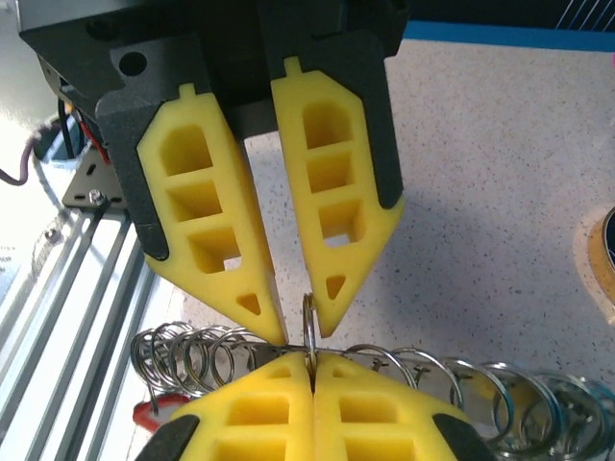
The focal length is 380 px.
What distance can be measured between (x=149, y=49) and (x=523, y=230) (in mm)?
369

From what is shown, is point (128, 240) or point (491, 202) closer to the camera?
point (128, 240)

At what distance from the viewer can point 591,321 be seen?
1.023ft

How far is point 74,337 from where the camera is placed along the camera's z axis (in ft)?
0.955

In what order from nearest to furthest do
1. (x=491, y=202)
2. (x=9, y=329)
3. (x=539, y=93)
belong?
(x=9, y=329) < (x=491, y=202) < (x=539, y=93)

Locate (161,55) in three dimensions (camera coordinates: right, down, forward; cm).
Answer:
(-3.4, -4.2, 8.7)

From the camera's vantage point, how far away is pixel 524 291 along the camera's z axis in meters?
0.325

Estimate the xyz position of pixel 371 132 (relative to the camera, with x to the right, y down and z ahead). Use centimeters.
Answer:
(1.4, -2.4, 8.7)

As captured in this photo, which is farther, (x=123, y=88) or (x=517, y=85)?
(x=517, y=85)

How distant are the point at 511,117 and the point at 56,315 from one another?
0.517 m

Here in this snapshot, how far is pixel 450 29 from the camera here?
0.571 metres

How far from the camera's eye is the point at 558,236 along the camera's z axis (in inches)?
14.08

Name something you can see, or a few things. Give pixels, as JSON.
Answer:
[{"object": "small silver split ring", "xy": [308, 322]}, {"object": "red tag", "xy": [154, 415]}]

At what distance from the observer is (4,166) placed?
385mm

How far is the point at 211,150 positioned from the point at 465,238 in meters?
0.317

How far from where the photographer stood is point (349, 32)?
0.086 m

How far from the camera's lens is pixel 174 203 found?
89mm
